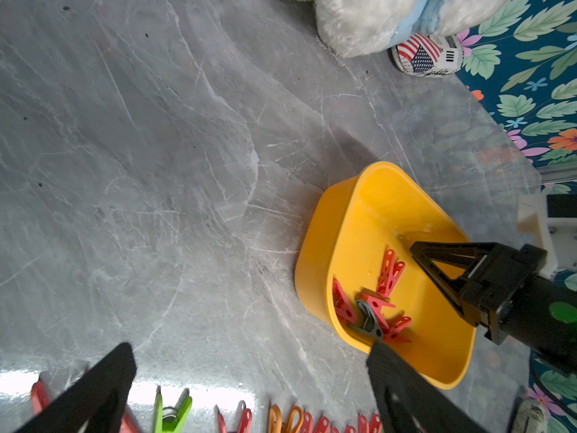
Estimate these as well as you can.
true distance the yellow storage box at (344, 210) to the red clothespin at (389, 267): 15.4 centimetres
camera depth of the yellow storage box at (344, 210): 21.6 centimetres
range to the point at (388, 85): 36.9 centimetres
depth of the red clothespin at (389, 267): 33.0 centimetres
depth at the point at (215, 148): 21.8 centimetres
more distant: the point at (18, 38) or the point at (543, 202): the point at (543, 202)
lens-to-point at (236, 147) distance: 22.9 centimetres
